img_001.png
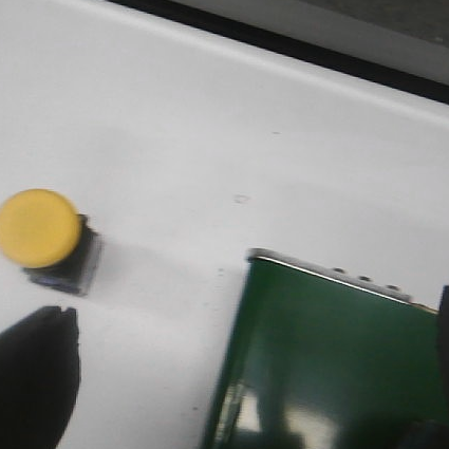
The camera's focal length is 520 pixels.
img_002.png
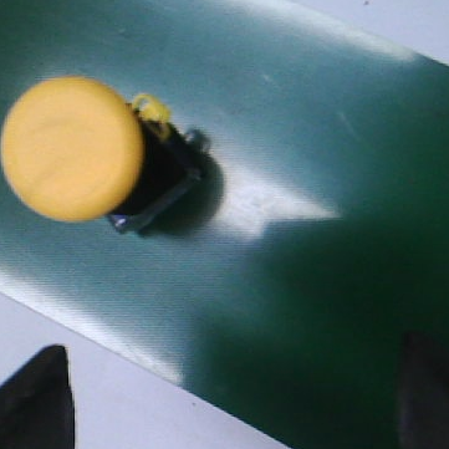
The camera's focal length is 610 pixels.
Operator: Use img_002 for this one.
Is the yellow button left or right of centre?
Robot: left
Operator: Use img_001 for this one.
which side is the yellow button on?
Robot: left
